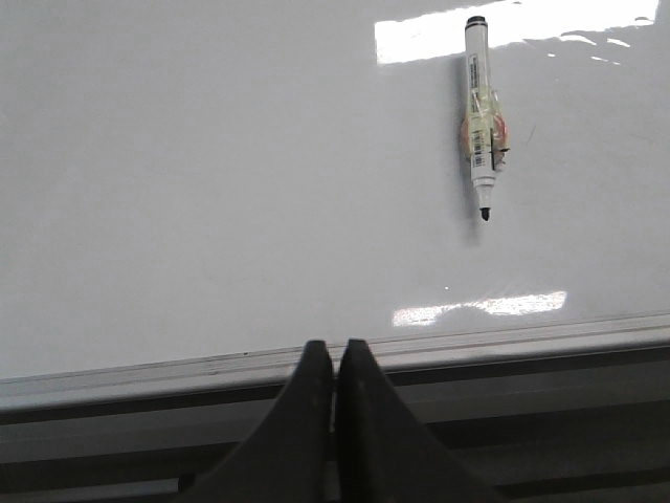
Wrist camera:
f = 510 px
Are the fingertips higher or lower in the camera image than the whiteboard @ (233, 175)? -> lower
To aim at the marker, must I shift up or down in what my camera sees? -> up
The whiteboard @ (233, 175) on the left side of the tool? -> yes
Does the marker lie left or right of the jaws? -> right
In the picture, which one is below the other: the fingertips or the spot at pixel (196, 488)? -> the spot at pixel (196, 488)
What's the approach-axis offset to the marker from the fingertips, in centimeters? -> 23.1 cm
